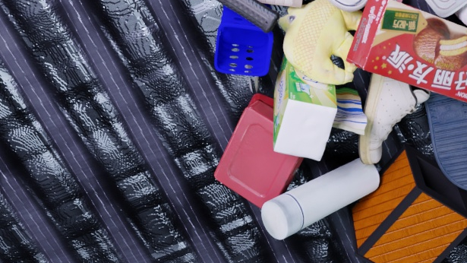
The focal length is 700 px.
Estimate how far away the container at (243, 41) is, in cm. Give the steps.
Edges: (227, 7), (227, 74)
Real span across the view ≈ 10.7 cm
Span in pixels = 74 - 7 = 67 px
Depth = focal length * real span / span in pixels = 700 * 10.7 / 67 = 111.8 cm
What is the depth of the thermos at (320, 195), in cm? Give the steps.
Edges: (264, 226), (377, 169)
Real span across the view ≈ 21.8 cm
Span in pixels = sqrt((377 - 264)^2 + (226 - 169)^2) = 127 px
Depth = focal length * real span / span in pixels = 700 * 21.8 / 127 = 120.2 cm
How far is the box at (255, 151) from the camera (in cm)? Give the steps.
Edges: (272, 99), (224, 185)
Real span across the view ≈ 17.0 cm
Span in pixels = sqrt((272 - 224)^2 + (185 - 99)^2) = 98 px
Depth = focal length * real span / span in pixels = 700 * 17.0 / 98 = 121.4 cm
